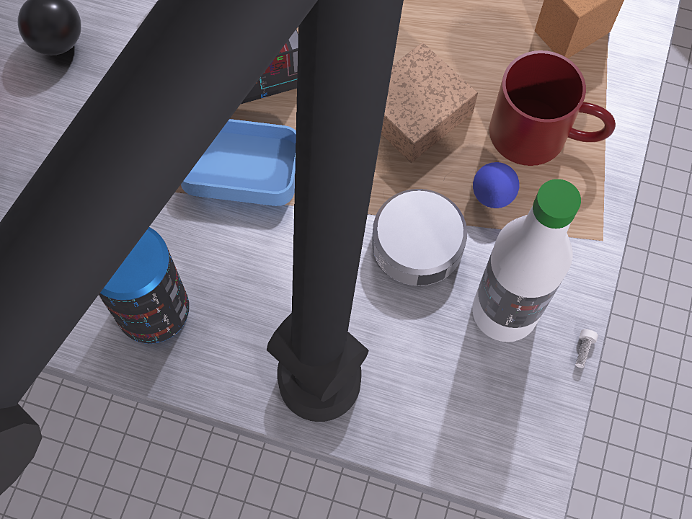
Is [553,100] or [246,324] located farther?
[553,100]

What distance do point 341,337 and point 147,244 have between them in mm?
182

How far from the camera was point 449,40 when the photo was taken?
3.239 ft

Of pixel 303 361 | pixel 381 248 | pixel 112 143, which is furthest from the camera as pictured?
pixel 381 248

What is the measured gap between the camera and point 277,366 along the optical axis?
857 mm

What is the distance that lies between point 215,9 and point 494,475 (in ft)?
1.973

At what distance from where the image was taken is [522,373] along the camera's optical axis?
33.70 inches

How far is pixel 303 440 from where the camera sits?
83.2 cm

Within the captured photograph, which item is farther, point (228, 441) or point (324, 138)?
point (228, 441)

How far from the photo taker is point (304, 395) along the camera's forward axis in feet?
2.662

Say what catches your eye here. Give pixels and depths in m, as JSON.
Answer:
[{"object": "bolt", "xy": [585, 346], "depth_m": 0.854}, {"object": "can", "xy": [147, 293], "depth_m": 0.756}]

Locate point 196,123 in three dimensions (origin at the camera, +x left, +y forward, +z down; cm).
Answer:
(4.9, 31.9, -4.5)

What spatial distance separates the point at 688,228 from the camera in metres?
1.701

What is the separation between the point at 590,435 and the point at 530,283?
902mm

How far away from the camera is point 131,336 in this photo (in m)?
0.853

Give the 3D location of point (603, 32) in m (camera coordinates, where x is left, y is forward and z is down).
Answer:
(-0.260, 0.982, -0.229)

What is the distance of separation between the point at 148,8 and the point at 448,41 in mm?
311

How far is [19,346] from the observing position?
1.093ft
